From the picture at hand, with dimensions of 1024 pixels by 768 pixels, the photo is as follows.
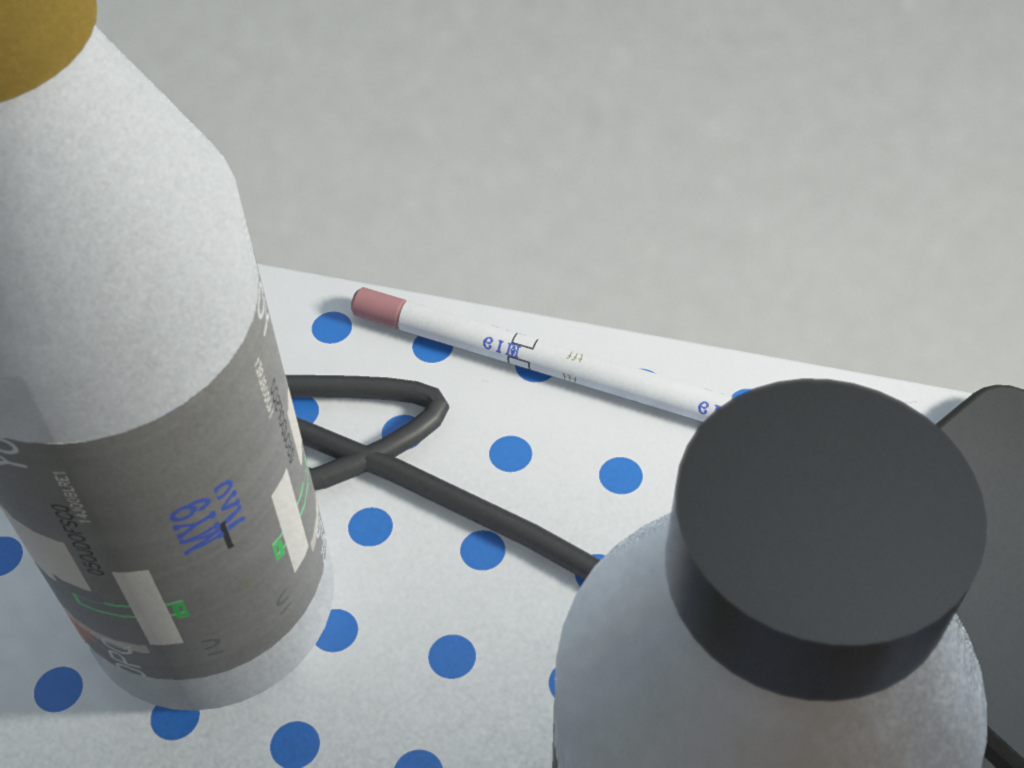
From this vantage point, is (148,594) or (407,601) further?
(407,601)

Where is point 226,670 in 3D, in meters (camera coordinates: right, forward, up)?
(-0.054, 0.259, -0.054)

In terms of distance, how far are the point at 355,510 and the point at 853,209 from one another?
1187mm

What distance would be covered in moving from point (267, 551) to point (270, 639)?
2.8cm

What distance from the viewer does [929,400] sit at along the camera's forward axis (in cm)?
31.1

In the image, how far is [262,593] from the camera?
24.7cm

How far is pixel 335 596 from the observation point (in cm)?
28.5

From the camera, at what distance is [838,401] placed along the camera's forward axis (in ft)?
0.462

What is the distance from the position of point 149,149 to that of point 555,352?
0.485 feet

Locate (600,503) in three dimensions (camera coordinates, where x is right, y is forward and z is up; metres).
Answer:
(0.019, 0.297, -0.026)

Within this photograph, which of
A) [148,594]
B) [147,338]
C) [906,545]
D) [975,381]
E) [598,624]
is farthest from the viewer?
[975,381]

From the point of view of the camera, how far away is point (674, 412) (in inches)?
12.11

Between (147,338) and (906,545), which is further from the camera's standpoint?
(147,338)

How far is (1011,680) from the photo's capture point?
0.864ft

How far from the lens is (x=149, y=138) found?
0.177 metres

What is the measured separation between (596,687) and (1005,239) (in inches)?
52.02

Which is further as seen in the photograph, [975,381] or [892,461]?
[975,381]

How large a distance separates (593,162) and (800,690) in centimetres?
133.9

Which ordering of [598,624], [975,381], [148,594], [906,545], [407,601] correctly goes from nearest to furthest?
1. [906,545]
2. [598,624]
3. [148,594]
4. [407,601]
5. [975,381]

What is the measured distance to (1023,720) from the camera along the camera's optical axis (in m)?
0.259

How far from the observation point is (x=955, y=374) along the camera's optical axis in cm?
128.0

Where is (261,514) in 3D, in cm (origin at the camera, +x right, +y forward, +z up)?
(-4.2, 23.1, -2.2)

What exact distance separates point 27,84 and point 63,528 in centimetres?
8.1
